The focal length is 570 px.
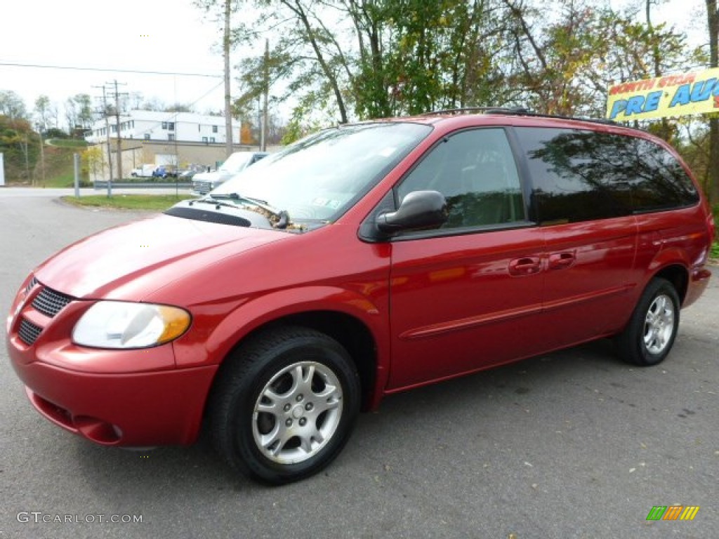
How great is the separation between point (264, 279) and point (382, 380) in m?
0.88

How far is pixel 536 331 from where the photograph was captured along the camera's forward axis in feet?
11.6

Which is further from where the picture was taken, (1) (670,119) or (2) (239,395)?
(1) (670,119)

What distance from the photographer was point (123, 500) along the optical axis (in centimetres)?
247

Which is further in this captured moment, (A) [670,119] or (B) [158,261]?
(A) [670,119]

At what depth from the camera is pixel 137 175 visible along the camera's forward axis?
64.9 m

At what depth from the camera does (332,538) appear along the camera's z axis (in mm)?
2275

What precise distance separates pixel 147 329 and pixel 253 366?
0.46 meters

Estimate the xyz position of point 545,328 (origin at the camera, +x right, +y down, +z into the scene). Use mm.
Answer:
(1163, 371, 3590)

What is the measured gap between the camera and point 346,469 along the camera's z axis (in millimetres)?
2805

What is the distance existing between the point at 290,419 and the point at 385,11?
10869mm

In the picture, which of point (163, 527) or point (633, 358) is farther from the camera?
point (633, 358)

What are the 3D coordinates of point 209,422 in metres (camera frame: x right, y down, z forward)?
(-0.66, 0.67, 2.51)

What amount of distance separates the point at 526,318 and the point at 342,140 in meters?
1.57

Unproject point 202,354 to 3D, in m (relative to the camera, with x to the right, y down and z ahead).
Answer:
(-0.63, 0.34, 2.31)

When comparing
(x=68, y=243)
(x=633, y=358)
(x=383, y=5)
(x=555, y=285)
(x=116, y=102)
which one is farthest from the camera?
(x=116, y=102)

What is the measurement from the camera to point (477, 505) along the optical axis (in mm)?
2521

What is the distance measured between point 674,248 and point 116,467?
4051 mm

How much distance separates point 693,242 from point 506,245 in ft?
7.31

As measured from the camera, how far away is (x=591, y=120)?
13.9 feet

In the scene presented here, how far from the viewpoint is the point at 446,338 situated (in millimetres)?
3090

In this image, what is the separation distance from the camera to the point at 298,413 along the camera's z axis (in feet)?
8.72

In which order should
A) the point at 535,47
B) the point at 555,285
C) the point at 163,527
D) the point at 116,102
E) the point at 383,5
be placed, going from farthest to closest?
1. the point at 116,102
2. the point at 535,47
3. the point at 383,5
4. the point at 555,285
5. the point at 163,527
